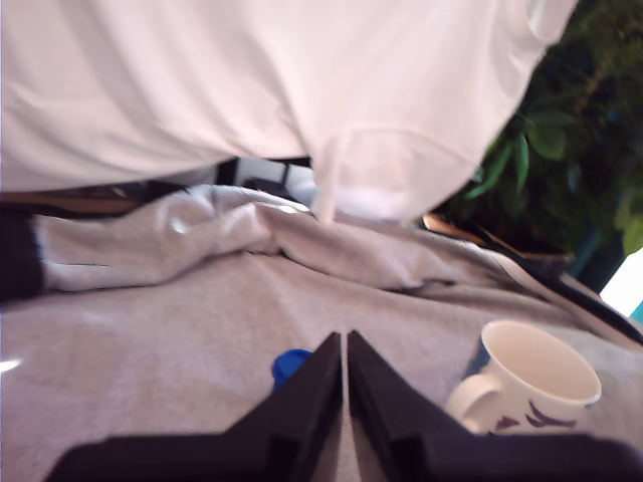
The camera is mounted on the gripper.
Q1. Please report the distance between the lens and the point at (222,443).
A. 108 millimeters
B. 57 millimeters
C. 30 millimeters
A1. B

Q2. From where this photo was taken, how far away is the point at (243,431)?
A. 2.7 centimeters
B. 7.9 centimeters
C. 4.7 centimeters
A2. B

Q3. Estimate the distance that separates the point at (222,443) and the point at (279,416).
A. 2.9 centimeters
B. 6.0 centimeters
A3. A

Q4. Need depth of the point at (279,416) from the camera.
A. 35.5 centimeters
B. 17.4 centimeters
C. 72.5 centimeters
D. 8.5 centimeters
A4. D

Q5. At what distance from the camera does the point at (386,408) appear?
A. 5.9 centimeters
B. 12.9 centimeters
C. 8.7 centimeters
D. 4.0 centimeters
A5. C

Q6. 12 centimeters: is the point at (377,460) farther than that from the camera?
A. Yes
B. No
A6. B

